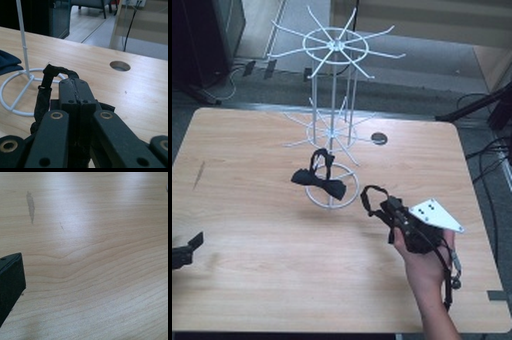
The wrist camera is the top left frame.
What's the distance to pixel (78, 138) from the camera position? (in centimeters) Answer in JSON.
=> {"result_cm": 8.2}
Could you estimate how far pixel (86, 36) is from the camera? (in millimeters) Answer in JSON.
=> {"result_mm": 2241}
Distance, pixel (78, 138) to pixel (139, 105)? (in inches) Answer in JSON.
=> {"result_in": 9.0}
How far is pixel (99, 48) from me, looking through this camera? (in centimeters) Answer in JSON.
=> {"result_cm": 46.1}
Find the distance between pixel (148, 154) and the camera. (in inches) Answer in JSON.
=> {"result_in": 2.1}
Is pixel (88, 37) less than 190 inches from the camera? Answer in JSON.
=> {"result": true}
